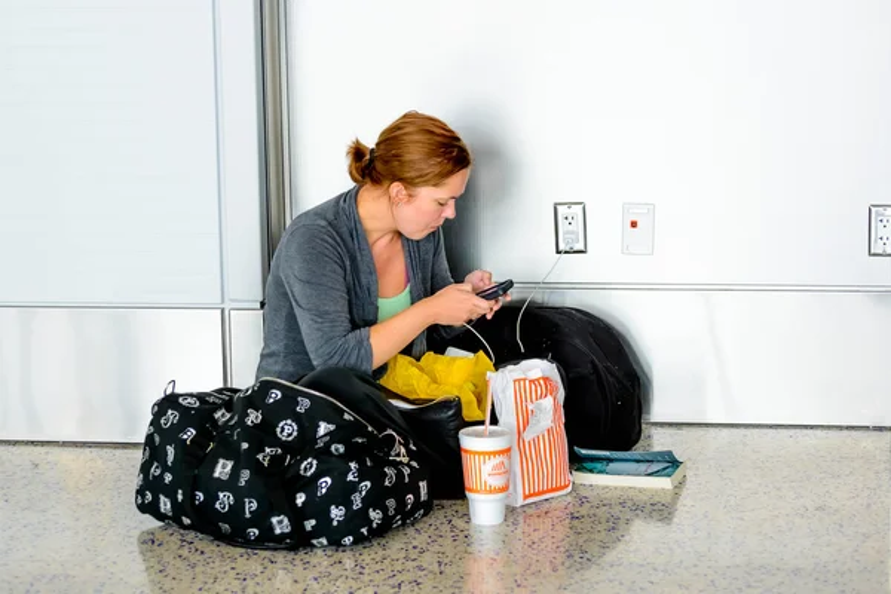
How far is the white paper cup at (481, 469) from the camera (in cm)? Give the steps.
Endpoints: (485, 426), (485, 526)
Actual span ≈ 18.0 cm
Apparent span = 526 − 426 = 100 px
Focal length ≈ 1060 px
Distance from the camera = focal length × actual span / apparent span = 1060 × 18.0 / 100 = 190.8 cm
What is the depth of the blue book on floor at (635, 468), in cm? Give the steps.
Endpoints: (573, 466), (685, 470)
Actual span ≈ 23.6 cm
Apparent span = √((685 − 573)² + (470 − 466)²) = 112 px
Distance from the camera = focal length × actual span / apparent span = 1060 × 23.6 / 112 = 223.4 cm
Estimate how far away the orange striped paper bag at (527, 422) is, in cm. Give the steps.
Endpoints: (522, 361), (544, 499)
Actual span ≈ 27.0 cm
Apparent span = √((544 − 522)² + (499 − 361)²) = 140 px
Distance from the camera = focal length × actual span / apparent span = 1060 × 27.0 / 140 = 204.4 cm
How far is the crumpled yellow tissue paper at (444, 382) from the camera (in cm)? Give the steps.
Endpoints: (388, 362), (486, 400)
Actual span ≈ 22.3 cm
Apparent span = √((486 − 388)² + (400 − 362)²) = 105 px
Distance from the camera = focal length × actual span / apparent span = 1060 × 22.3 / 105 = 225.1 cm
